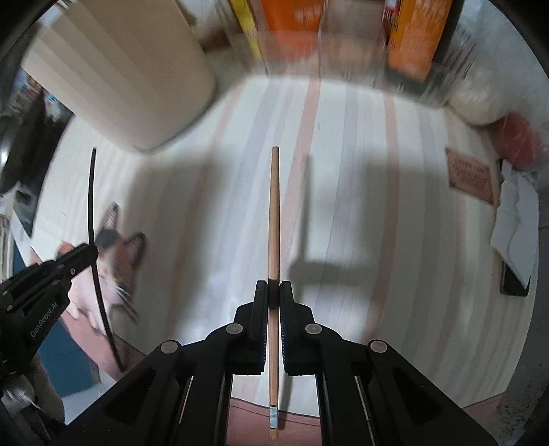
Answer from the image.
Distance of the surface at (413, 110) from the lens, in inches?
5.6
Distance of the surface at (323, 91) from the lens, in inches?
6.2
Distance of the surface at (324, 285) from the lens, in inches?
5.1
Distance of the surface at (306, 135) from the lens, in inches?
6.0
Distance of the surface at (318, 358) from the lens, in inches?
2.6
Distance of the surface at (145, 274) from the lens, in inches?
6.1
